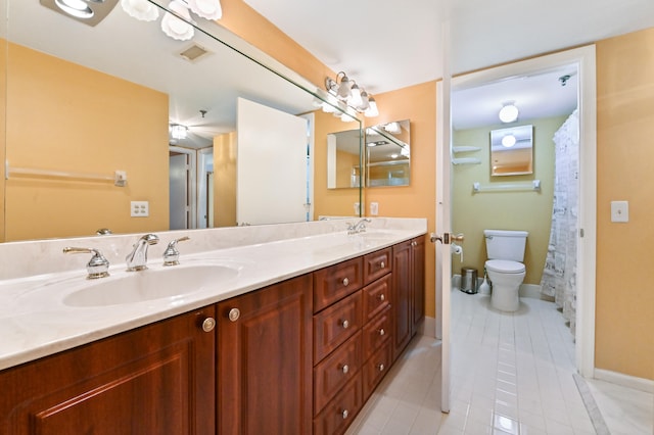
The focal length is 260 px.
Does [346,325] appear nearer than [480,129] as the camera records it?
Yes

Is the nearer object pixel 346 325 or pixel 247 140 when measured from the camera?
pixel 346 325

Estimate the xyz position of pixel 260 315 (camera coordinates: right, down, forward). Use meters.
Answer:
(-0.20, 0.29, 0.75)

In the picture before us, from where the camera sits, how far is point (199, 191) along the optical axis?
3.93 ft

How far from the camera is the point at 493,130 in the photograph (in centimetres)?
315

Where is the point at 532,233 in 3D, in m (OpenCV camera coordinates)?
(2.36, 0.18, 2.95)

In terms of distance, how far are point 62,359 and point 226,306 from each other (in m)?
0.30

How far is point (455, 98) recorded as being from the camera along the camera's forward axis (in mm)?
2480

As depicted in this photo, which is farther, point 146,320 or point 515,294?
point 515,294

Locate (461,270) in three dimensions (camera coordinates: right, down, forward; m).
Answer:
(1.69, 0.66, 3.23)

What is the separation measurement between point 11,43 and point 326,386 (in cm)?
154

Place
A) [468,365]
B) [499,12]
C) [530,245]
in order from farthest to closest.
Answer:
[530,245] > [468,365] > [499,12]

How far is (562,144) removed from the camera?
2.47 metres

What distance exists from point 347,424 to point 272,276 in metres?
0.92

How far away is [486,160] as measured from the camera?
3.19m

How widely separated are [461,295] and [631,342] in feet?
5.05

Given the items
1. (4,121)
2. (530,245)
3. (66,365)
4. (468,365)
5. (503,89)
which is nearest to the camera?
(66,365)

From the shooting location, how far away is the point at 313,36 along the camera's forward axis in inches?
64.9

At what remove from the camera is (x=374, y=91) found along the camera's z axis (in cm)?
237

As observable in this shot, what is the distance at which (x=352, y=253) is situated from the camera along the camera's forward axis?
1188 millimetres

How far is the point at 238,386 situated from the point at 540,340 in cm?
242

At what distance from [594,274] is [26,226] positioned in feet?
9.10

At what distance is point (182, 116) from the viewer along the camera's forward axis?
1.15 m
